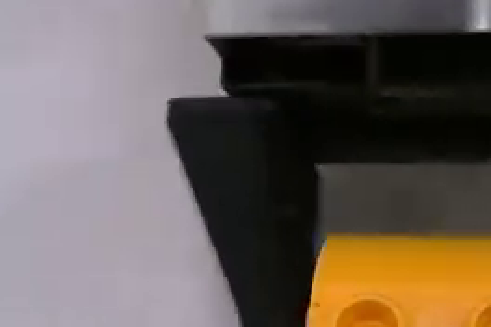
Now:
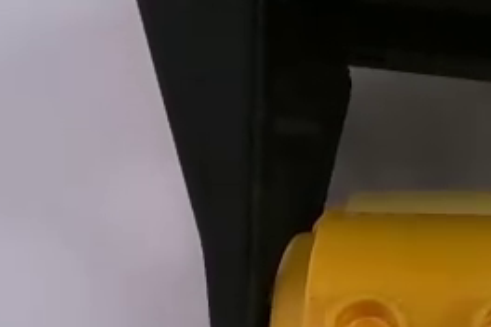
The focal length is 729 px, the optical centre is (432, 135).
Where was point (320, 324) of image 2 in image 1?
moved
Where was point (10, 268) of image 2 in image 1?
out of view
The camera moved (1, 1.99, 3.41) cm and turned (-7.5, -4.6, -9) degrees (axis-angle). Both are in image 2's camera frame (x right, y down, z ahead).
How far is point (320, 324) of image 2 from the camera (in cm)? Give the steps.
In image 1: it moved, so can't triangulate
Depth by eye ≈ 8.8 cm
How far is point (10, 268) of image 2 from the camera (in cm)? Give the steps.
In image 1: out of view, so can't triangulate
Depth by eye ≈ 15.0 cm
